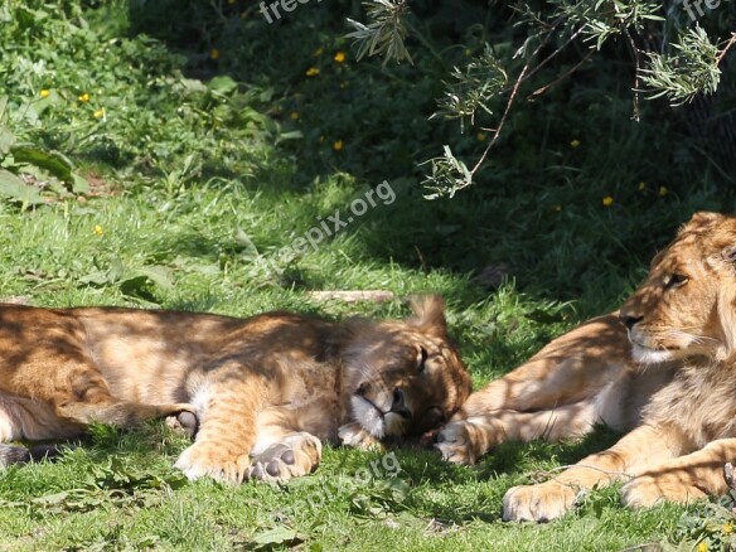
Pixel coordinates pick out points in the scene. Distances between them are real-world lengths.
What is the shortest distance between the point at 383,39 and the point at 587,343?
479 centimetres

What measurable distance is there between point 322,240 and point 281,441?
20.9ft

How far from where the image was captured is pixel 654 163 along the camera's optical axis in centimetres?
2068

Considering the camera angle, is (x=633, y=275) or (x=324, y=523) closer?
(x=324, y=523)

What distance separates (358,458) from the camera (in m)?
13.2

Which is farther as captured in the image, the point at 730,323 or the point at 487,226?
the point at 487,226

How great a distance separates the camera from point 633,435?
13.2 m

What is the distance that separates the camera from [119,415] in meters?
13.3

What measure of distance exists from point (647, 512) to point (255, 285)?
7.23 metres

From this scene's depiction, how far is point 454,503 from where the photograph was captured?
1209 centimetres

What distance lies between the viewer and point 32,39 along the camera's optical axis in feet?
75.3

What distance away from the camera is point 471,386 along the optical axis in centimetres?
1509

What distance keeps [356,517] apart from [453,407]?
3133mm

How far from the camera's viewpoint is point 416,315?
1516 cm

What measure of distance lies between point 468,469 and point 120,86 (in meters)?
10.4

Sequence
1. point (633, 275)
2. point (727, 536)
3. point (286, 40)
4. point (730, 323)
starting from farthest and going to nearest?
point (286, 40) > point (633, 275) > point (730, 323) > point (727, 536)

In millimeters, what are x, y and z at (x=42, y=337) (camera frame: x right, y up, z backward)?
(-1615, -303, -13855)

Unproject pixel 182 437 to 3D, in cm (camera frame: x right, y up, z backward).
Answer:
(-89, -78, -1342)

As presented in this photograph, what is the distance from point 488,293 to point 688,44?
754 cm

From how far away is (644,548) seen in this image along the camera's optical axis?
1038cm

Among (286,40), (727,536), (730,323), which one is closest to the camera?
(727,536)

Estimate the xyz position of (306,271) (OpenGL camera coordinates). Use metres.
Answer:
(-0.41, 0.03, -18.56)
